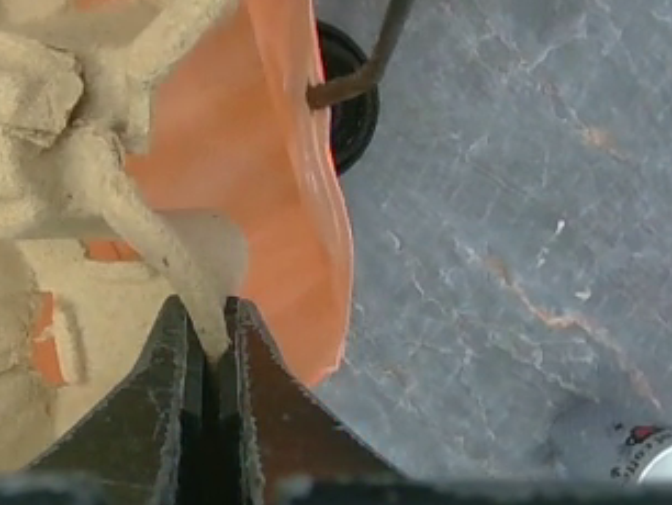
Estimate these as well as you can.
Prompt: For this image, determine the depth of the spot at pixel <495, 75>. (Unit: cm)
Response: 50.2 centimetres.

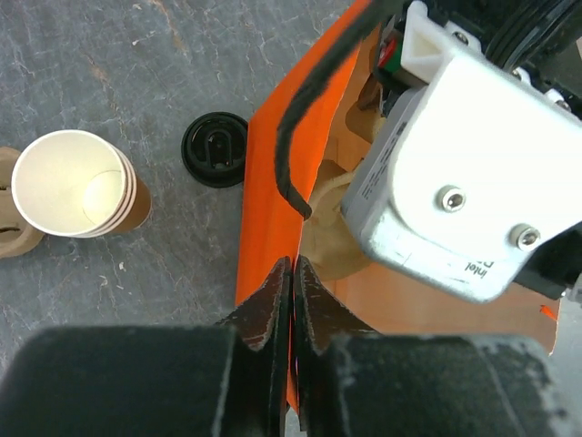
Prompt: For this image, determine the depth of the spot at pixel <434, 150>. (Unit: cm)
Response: 6.9 centimetres.

